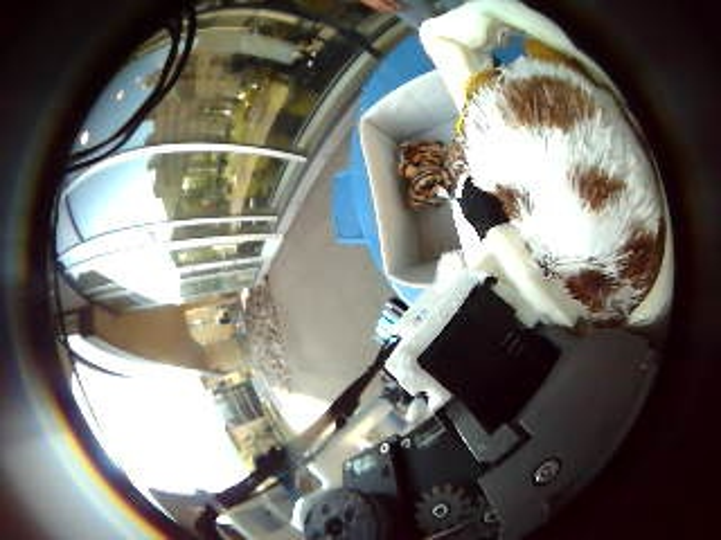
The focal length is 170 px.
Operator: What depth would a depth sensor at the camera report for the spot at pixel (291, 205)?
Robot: Looks like 2.18 metres.
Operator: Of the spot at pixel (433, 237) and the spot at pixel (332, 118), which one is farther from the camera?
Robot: The farther one is the spot at pixel (332, 118).
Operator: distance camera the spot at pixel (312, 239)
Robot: About 2.22 metres from the camera.
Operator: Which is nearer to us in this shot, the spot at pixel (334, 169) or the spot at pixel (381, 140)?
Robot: Looks like the spot at pixel (381, 140).
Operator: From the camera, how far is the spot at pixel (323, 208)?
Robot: Somewhere near 1.95 metres.
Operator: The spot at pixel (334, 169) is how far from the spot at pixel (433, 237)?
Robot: roughly 1.70 metres
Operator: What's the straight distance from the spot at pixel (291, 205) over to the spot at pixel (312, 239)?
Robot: Straight line: 0.56 metres.
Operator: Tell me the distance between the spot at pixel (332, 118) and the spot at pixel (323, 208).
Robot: Roughly 0.99 metres in a straight line.
